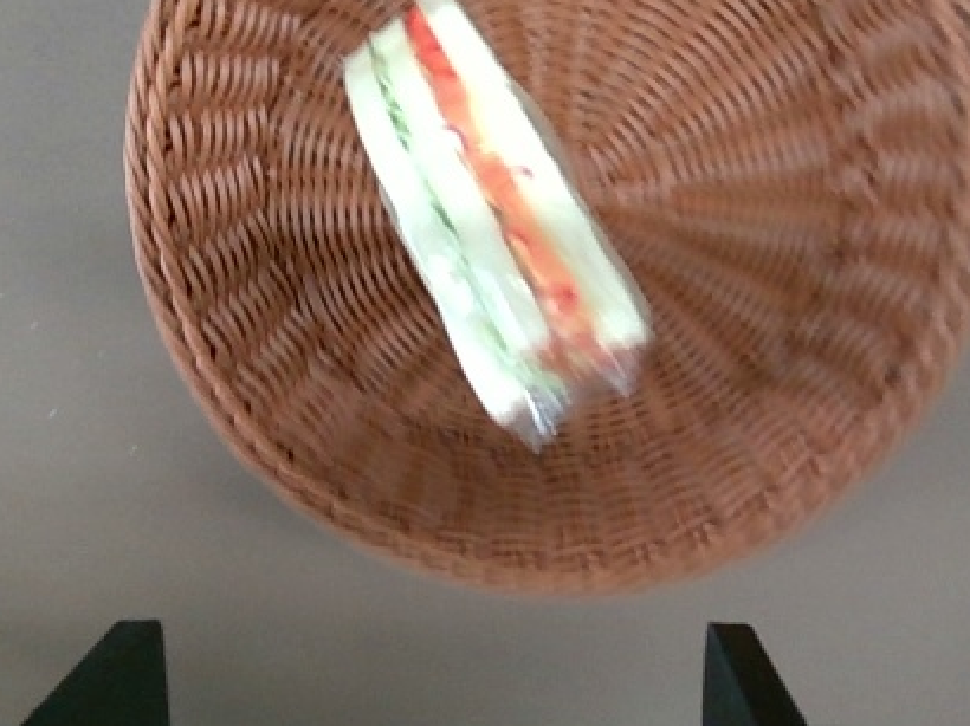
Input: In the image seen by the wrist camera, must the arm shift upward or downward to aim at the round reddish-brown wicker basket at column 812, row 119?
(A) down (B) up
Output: (B)
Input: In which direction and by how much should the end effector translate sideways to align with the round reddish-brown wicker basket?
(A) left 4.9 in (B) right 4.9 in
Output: (B)
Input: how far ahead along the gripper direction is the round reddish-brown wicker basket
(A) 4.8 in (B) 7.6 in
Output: (B)
